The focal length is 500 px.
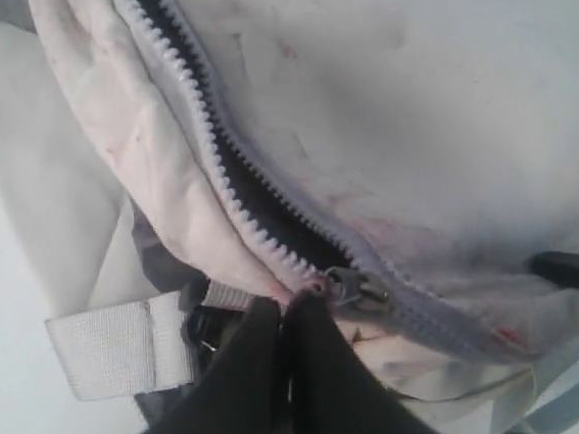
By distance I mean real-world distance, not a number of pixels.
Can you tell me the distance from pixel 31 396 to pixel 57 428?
0.075 feet

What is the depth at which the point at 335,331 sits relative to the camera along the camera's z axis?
0.099 meters

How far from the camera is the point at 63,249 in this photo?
27.8 centimetres

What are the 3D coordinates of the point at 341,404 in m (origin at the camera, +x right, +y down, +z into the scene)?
(0.008, 0.027, 0.075)

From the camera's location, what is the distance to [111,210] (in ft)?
0.925

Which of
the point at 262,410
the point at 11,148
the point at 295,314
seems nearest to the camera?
the point at 262,410

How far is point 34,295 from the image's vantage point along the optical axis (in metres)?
0.284

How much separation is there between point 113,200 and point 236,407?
0.232 meters

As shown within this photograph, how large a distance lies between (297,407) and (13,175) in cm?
23.7

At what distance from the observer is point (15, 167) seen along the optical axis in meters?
0.270

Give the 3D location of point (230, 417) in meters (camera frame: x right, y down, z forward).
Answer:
(-0.008, 0.027, 0.070)

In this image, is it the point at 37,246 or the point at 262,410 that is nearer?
the point at 262,410

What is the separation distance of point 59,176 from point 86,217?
0.088 ft

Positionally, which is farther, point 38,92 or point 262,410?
point 38,92

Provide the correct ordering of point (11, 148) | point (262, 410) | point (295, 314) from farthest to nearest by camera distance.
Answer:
point (11, 148)
point (295, 314)
point (262, 410)

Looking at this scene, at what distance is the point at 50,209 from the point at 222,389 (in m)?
0.235

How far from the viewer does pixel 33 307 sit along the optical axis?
0.930ft

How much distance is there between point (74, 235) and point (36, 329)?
57 mm

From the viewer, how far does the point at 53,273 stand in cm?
27.8

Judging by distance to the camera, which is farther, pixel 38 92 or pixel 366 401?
pixel 38 92

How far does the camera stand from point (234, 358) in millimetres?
87

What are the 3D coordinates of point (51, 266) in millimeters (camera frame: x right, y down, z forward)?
(-131, 27, 277)

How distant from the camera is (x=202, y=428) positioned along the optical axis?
6.7cm
